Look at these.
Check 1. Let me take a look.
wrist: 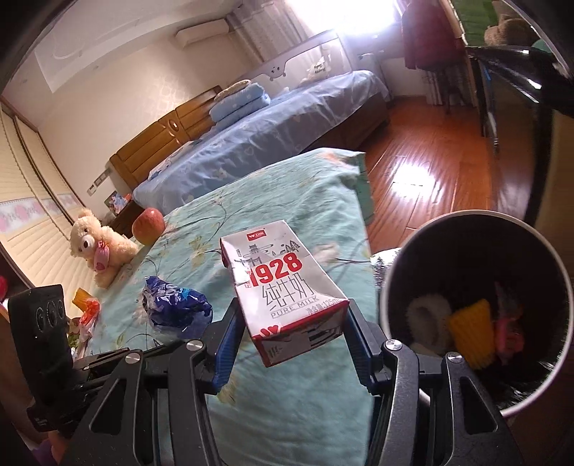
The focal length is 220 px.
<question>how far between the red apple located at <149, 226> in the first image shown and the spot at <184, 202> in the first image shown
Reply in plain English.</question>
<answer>It's about 24.1cm.</answer>
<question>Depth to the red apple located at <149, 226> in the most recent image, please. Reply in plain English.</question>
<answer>The depth is 44.4cm.</answer>
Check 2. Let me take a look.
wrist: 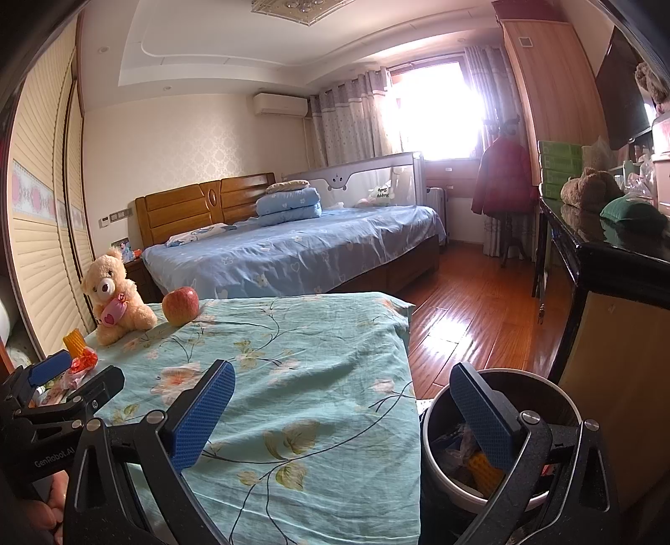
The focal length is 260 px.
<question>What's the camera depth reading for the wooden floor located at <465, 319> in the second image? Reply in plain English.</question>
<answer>That's 129.6cm.</answer>
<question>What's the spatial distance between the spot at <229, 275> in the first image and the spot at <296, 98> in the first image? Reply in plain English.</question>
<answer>~108.1cm</answer>
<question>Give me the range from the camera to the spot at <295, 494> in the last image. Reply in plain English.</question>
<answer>It's roughly 15.8cm from the lens.</answer>
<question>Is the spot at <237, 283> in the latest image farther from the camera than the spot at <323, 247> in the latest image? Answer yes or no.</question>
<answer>no</answer>
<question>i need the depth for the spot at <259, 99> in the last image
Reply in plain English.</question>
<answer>Looks like 257.3cm.</answer>
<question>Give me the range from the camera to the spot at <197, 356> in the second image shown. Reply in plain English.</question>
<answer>Close to 38.4cm.</answer>
